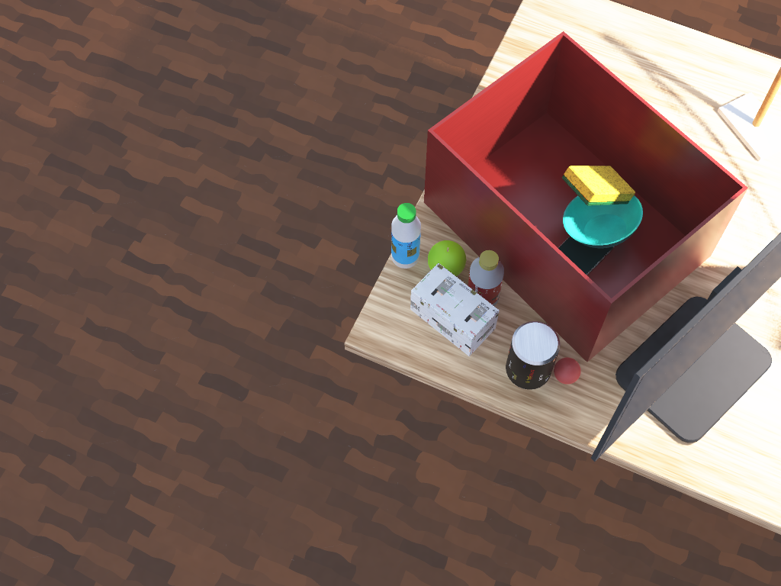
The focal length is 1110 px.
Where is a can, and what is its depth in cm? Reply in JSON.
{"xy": [532, 355], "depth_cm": 169.5}
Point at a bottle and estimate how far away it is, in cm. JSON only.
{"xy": [486, 276], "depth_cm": 175.9}
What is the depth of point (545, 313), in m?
1.822
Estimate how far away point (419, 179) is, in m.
2.993
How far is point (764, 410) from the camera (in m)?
1.772
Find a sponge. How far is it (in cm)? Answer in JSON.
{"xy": [598, 185], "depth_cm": 181.8}
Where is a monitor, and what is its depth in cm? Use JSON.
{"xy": [711, 372], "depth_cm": 179.0}
